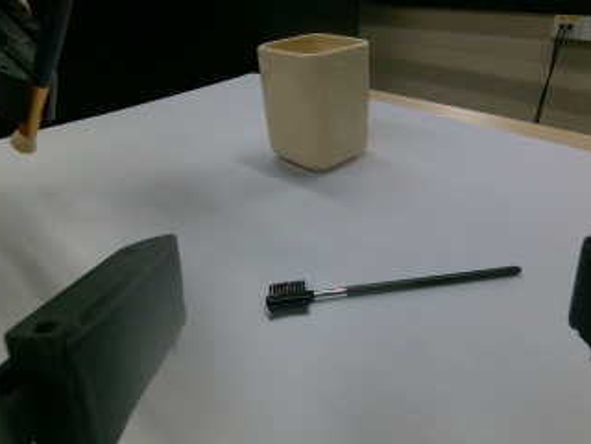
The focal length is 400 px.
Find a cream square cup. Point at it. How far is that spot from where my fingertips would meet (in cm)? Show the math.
Where the fingertips would meet: at (370, 251), depth ≈ 11.2 cm
Cream square cup: at (314, 65), depth ≈ 32.9 cm
Ahead = object depth - fingertip depth = 32.9 - 11.2 = 21.7 cm
Right of the fingertips ≈ -2.8 cm
Down from the fingertips ≈ -13.7 cm
Total distance = sqrt(ahead^2 + right^2 + down^2) = sqrt(21.7^2 + (-2.8)^2 + (-13.7)^2) = 25.8 cm
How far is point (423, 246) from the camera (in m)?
0.29
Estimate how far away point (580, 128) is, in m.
1.36
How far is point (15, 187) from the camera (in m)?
0.39
